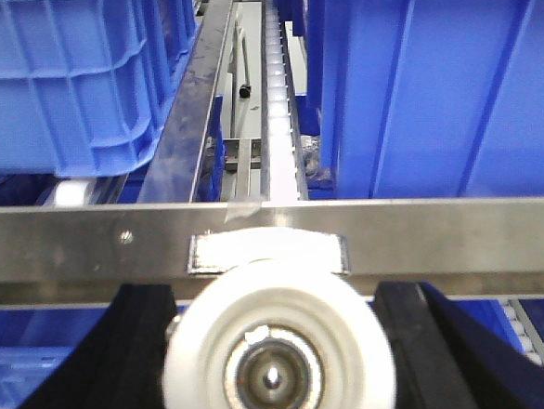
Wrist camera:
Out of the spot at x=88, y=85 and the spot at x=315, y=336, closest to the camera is the spot at x=315, y=336.
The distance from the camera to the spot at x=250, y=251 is 0.223 m.
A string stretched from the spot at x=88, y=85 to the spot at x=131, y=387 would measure 0.293 m.
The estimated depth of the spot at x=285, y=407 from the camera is 0.086 m.
